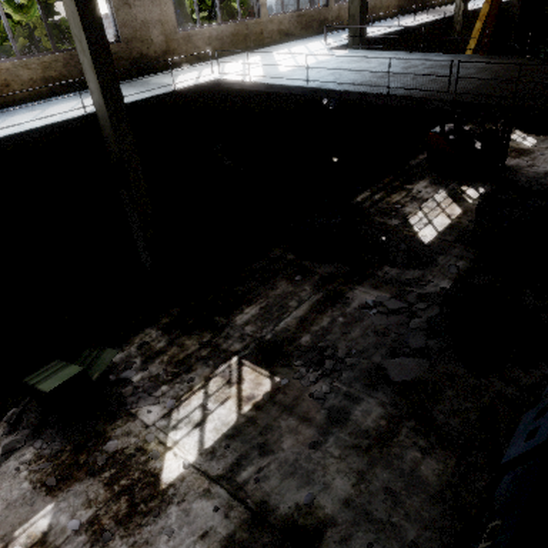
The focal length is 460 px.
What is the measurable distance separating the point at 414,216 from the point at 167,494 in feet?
34.8

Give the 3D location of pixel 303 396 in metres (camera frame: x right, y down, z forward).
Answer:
(0.56, 2.27, 8.21)

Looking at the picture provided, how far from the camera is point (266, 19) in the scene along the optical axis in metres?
16.9

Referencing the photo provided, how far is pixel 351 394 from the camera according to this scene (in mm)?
8122

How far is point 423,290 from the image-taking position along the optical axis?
419 inches

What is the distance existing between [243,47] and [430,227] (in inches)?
358

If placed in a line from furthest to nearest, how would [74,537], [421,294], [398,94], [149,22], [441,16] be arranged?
1. [441,16]
2. [149,22]
3. [421,294]
4. [398,94]
5. [74,537]

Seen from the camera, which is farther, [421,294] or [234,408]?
[421,294]

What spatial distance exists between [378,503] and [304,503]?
1080 mm

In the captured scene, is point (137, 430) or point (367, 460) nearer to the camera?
point (367, 460)

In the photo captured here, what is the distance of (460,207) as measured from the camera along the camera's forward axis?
1416cm

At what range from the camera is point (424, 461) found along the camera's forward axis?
680 centimetres

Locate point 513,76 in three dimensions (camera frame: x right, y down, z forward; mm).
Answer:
(5370, -4358, 10300)

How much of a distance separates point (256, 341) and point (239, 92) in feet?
35.1

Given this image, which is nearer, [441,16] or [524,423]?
[524,423]

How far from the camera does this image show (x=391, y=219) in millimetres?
13919

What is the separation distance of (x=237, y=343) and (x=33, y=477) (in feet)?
14.1

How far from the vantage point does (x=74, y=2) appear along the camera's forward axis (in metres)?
9.18

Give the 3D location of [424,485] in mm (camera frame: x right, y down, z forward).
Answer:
(2262, 3176, 6462)

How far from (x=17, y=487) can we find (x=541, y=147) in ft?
65.7

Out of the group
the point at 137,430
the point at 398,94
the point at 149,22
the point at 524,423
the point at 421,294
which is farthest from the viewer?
the point at 149,22

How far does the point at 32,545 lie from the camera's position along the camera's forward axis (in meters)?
6.36

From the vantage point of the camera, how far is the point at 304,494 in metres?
6.56
